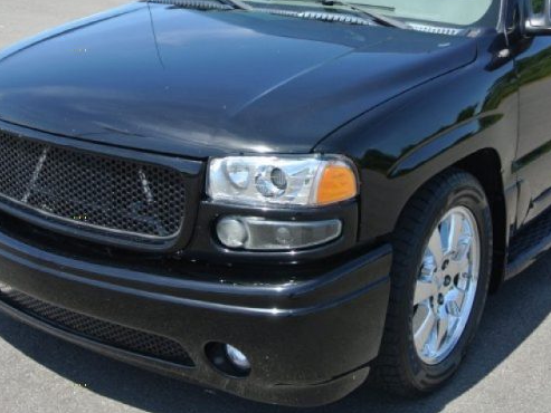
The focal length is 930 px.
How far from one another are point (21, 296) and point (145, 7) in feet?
5.50

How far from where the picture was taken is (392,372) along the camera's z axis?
131 inches

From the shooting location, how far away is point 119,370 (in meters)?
3.73

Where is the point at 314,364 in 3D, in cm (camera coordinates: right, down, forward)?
(12, 49, 294)

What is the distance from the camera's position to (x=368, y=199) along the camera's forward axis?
9.71ft

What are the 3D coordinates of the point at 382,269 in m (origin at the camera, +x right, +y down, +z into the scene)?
(0.35, 0.20, 3.02)

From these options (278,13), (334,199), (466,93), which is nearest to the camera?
(334,199)

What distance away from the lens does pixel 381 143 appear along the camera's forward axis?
3014mm

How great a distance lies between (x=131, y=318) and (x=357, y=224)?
0.78m

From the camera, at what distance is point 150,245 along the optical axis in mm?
2996

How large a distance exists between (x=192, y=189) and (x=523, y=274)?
2.50m

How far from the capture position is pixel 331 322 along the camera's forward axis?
114 inches

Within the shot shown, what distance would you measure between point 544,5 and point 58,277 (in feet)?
7.60

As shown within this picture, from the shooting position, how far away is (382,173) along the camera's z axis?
118 inches

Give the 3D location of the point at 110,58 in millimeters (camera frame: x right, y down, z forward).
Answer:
(-633, -567, 3568)

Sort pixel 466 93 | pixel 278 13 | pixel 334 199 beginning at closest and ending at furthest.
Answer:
pixel 334 199 < pixel 466 93 < pixel 278 13

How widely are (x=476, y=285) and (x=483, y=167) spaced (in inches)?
18.6

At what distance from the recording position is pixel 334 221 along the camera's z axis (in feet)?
9.47

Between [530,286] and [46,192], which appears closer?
[46,192]

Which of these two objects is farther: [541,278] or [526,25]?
[541,278]

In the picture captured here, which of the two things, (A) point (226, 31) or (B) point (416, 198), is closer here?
(B) point (416, 198)

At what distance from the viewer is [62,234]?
3194mm

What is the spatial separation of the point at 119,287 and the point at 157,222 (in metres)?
0.23
